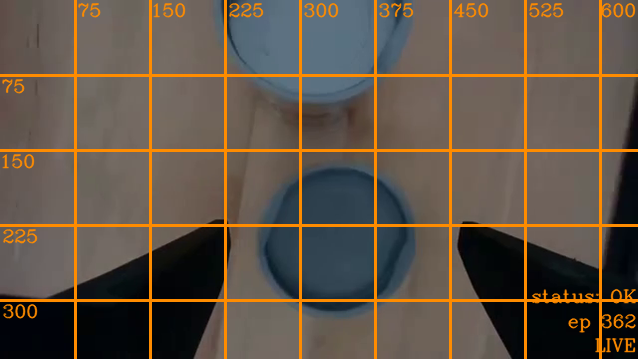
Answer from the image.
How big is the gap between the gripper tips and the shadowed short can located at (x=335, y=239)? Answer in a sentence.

The Euclidean distance from the gripper fingertips to the shadowed short can located at (x=335, y=239) is 36 mm.

